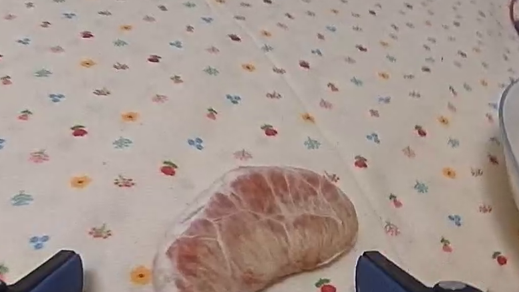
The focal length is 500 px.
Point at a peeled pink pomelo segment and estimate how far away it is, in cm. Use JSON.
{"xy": [261, 225], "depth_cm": 16.8}
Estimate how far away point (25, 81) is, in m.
0.236
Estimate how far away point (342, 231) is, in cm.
17.9
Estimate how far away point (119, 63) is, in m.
0.261
